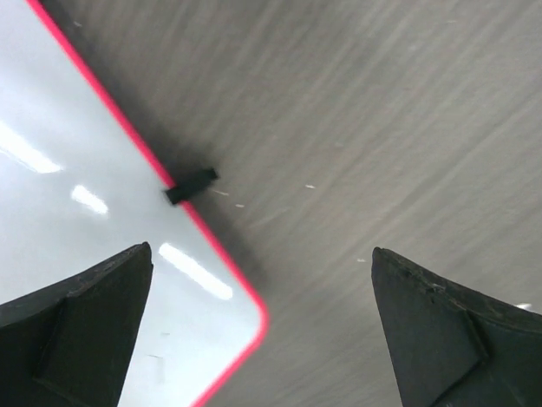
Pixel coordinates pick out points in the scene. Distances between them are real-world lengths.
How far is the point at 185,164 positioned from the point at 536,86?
0.226m

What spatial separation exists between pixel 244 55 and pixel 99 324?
0.603 ft

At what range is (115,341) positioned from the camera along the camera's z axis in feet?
0.365

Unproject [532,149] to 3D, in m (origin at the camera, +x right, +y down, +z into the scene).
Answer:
(0.162, -0.033, 0.232)

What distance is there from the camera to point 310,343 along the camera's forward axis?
0.341m

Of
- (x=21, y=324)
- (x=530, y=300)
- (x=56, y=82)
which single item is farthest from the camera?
(x=530, y=300)

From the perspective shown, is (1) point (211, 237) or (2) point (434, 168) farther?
(1) point (211, 237)

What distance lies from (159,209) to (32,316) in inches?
7.92

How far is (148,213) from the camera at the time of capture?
0.278 metres

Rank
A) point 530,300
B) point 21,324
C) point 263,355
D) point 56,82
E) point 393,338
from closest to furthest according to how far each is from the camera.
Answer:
point 21,324, point 393,338, point 56,82, point 530,300, point 263,355

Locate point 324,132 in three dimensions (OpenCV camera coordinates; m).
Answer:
(0.035, -0.047, 0.247)

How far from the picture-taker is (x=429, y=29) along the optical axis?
21.0cm

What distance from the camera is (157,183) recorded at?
25.6 cm

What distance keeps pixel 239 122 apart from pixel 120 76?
0.281 ft

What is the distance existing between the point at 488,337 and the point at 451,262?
0.745 ft

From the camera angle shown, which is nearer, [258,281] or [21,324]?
[21,324]

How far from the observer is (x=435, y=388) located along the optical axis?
0.305 ft

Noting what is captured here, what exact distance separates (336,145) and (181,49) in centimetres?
11.7

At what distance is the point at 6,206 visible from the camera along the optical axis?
0.946 feet

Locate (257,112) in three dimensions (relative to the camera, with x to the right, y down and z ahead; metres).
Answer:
(-0.009, -0.060, 0.248)

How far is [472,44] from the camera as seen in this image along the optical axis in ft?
0.690

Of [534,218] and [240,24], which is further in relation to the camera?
[534,218]

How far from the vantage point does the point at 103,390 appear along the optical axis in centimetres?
10.4
